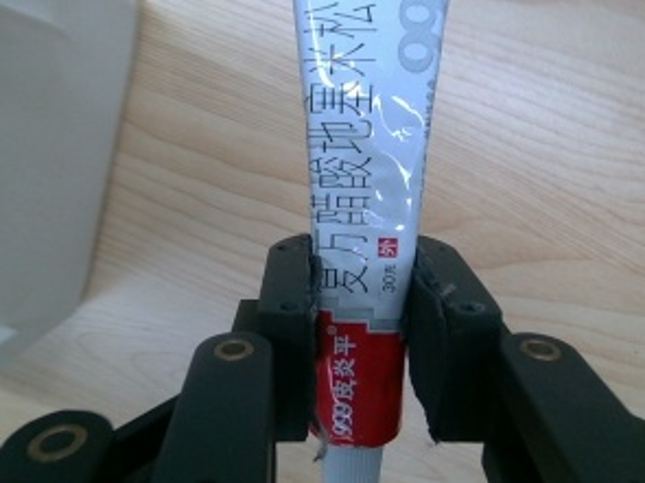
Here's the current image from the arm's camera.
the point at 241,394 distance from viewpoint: 62 millimetres.
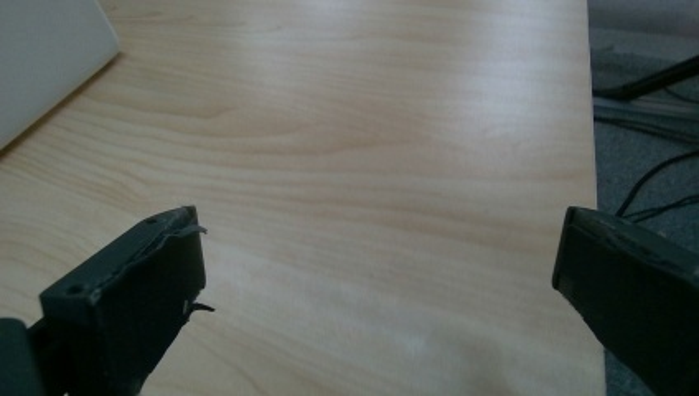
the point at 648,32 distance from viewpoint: 1319 millimetres.
